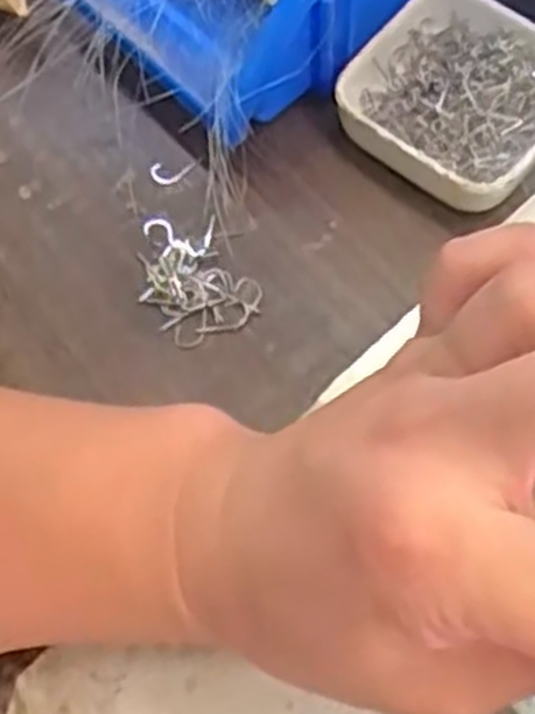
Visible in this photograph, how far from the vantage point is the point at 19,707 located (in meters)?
0.34

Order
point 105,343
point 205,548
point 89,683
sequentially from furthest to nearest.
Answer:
point 105,343 > point 89,683 > point 205,548

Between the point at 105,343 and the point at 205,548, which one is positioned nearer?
the point at 205,548

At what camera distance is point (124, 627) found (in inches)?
11.01

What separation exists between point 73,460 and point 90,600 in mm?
37

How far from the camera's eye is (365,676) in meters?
0.23

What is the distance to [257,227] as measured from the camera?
0.39 m

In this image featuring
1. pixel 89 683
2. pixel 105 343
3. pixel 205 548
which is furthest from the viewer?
pixel 105 343

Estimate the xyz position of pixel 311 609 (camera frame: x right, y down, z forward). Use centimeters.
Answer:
(1.0, 5.6, 23.0)

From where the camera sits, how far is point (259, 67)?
0.35m

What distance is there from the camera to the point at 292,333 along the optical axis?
1.232 ft

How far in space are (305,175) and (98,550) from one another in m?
0.19

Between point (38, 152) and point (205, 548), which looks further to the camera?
point (38, 152)

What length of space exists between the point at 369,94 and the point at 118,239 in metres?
0.12

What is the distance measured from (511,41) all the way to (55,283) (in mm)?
207

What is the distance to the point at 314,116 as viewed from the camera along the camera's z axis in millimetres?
407

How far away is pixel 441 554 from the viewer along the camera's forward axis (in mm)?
202

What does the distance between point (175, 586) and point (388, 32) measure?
0.787 ft

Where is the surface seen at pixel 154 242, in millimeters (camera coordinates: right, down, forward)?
(-45, -46, 390)

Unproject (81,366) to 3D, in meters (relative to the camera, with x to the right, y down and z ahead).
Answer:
(-0.071, 0.003, 0.377)

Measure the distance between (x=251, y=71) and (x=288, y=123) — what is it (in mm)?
52

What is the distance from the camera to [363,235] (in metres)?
0.39
